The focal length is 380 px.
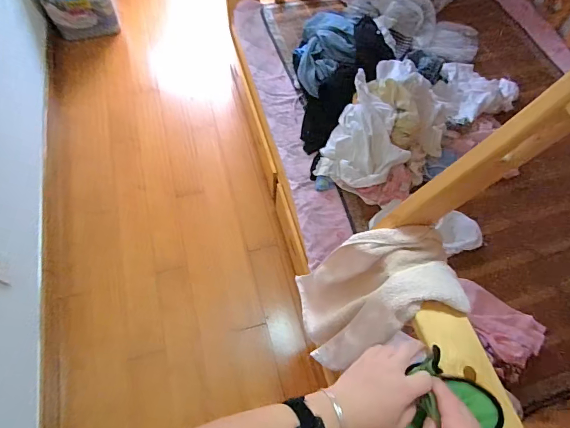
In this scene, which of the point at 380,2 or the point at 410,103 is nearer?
the point at 410,103

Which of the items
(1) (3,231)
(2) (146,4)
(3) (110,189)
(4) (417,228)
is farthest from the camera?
(2) (146,4)

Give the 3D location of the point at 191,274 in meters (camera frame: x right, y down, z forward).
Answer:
(-0.348, 0.225, 1.405)

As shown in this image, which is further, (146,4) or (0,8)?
(146,4)

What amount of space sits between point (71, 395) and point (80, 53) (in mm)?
1488

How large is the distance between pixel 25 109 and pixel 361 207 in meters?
1.30

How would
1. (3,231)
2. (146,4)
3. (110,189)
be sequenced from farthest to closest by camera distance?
(146,4) > (110,189) > (3,231)

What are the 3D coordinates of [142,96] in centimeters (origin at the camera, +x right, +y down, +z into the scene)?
(-66.1, -54.7, 175.4)

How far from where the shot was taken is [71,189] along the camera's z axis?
5.043ft

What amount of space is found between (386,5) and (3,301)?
5.849ft

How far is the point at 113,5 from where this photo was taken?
5.791 ft

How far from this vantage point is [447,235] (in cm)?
122.5

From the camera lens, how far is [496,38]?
1.66 metres

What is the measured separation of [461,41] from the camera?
1.62 m

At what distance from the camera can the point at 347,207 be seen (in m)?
1.30

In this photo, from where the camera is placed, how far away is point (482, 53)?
5.557ft

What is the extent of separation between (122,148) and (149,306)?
0.72m

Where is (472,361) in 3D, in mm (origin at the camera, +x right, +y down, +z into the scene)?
(259, 204, 522)

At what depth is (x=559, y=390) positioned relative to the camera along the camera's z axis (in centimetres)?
111.0

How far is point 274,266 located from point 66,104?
1.18 metres

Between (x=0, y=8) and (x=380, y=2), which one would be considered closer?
(x=0, y=8)

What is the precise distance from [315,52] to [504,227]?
37.54 inches

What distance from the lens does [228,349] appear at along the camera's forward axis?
1322mm
